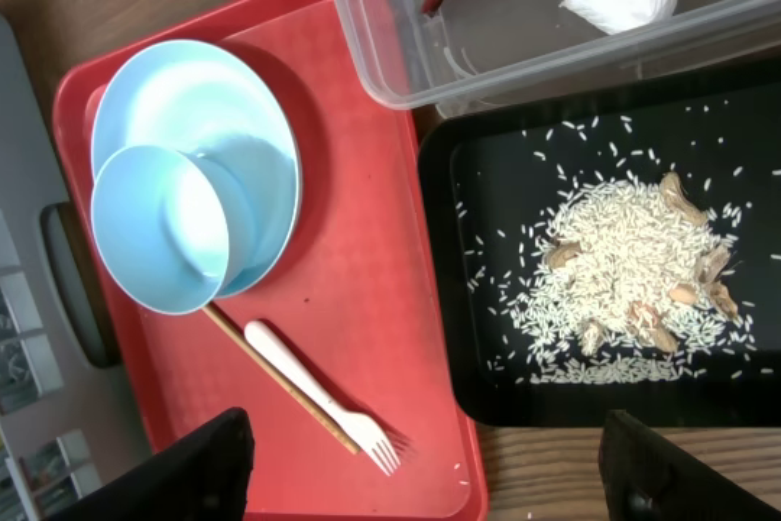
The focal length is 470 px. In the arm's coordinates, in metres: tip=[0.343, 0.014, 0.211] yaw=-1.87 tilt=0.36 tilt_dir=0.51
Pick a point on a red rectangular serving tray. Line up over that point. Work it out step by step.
Red rectangular serving tray: pixel (373, 261)
Where the gripper would land: (515, 254)
Gap right in the picture: about -0.098 m
Gap up in the picture: about -0.010 m
Picture right, in the arm's axes = (cos(yaw), sin(yaw)) = (cos(-1.87), sin(-1.87)) = (-0.295, -0.956)
Picture up, in the arm's axes = (-sin(yaw), cos(yaw)) = (0.956, -0.295)
Move = gap right * picture right + gap up * picture up = -0.098 * (-0.295, -0.956) + (-0.010) * (0.956, -0.295) = (0.019, 0.097) m
Target = tip + move = (0.343, 0.014) + (0.019, 0.097) = (0.362, 0.111) m
Length of the move = sqrt(0.019^2 + 0.097^2) = 0.099 m
Lined up before the move (within 0.02 m)? 0.099 >= 0.02, so no
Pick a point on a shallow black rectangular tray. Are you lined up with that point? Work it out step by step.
Shallow black rectangular tray: pixel (466, 174)
Where the gripper would land: (515, 254)
Gap right in the picture: about -0.033 m
Gap up in the picture: about 0.050 m
Picture right, in the arm's axes = (cos(yaw), sin(yaw)) = (cos(-1.87), sin(-1.87)) = (-0.295, -0.956)
Picture up, in the arm's axes = (-sin(yaw), cos(yaw)) = (0.956, -0.295)
Move = gap right * picture right + gap up * picture up = -0.033 * (-0.295, -0.956) + 0.050 * (0.956, -0.295) = (0.058, 0.017) m
Target = tip + move = (0.343, 0.014) + (0.058, 0.017) = (0.401, 0.031) m
Length of the move = sqrt(0.058^2 + 0.017^2) = 0.060 m
Lined up (within 0.02 m)? 0.060 >= 0.02, so no
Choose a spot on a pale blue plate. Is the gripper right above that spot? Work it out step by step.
Pale blue plate: pixel (243, 132)
Where the gripper would land: (515, 254)
Gap right in the picture: about -0.195 m
Gap up in the picture: about 0.079 m
Picture right, in the arm's axes = (cos(yaw), sin(yaw)) = (cos(-1.87), sin(-1.87)) = (-0.295, -0.956)
Picture up, in the arm's axes = (-sin(yaw), cos(yaw)) = (0.956, -0.295)
Move = gap right * picture right + gap up * picture up = -0.195 * (-0.295, -0.956) + 0.079 * (0.956, -0.295) = (0.133, 0.163) m
Target = tip + move = (0.343, 0.014) + (0.133, 0.163) = (0.476, 0.177) m
Length of the move = sqrt(0.133^2 + 0.163^2) = 0.210 m
Lined up (within 0.02 m)? 0.210 >= 0.02, so no
